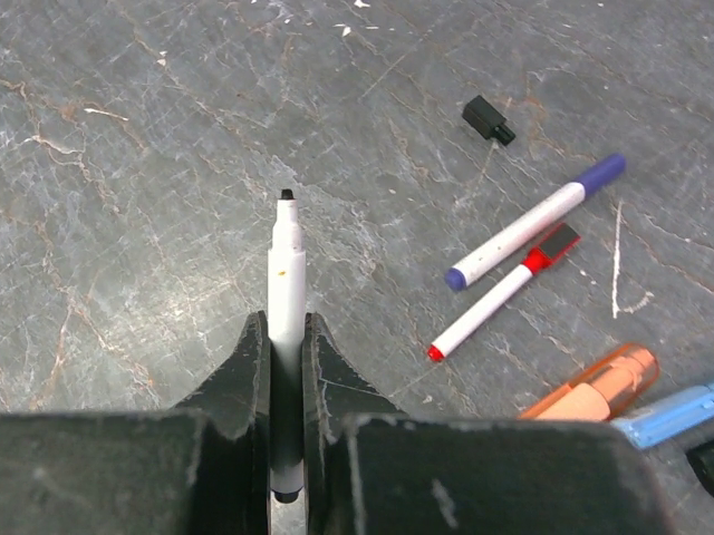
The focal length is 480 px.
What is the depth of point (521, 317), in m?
0.26
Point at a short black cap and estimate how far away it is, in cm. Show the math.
Pixel: (480, 114)
Edge pixels: (468, 103), (509, 142)
Span in the image = sqrt((509 - 468)^2 + (142 - 103)^2) = 57 px
Real span ≈ 3.4 cm
Depth = focal length * real span / span in the image = 480 * 3.4 / 57 = 28.6 cm
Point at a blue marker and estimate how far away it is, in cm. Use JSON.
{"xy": [693, 406], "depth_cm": 22.0}
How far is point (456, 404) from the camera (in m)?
0.25
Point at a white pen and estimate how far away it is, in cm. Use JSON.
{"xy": [286, 253], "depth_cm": 11.5}
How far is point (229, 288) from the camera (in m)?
0.28
